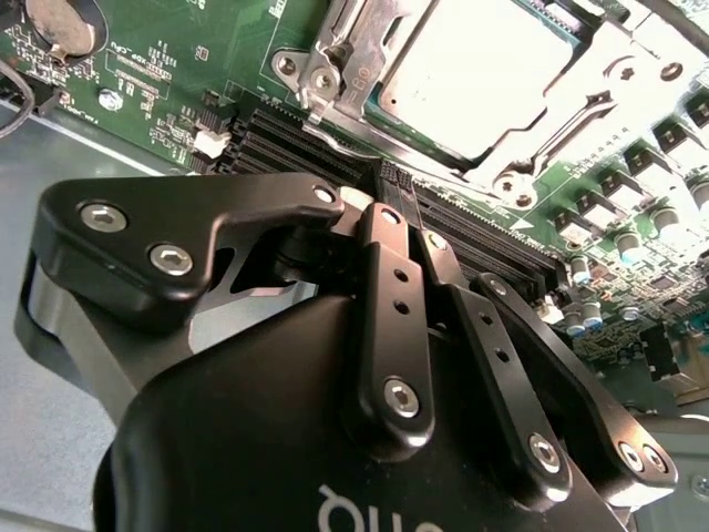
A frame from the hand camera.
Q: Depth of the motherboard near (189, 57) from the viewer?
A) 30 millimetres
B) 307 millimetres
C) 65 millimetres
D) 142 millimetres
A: D)
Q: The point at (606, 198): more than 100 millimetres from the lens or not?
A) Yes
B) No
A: A)
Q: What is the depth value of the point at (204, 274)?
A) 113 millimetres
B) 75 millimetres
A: B)
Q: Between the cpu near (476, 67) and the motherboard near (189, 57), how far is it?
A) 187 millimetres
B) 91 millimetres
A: B)
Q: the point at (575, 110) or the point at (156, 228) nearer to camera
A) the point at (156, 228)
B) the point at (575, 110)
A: A)
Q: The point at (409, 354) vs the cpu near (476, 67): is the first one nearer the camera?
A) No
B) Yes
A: B)
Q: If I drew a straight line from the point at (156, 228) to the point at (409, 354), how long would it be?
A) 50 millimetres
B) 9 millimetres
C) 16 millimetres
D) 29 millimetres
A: A)
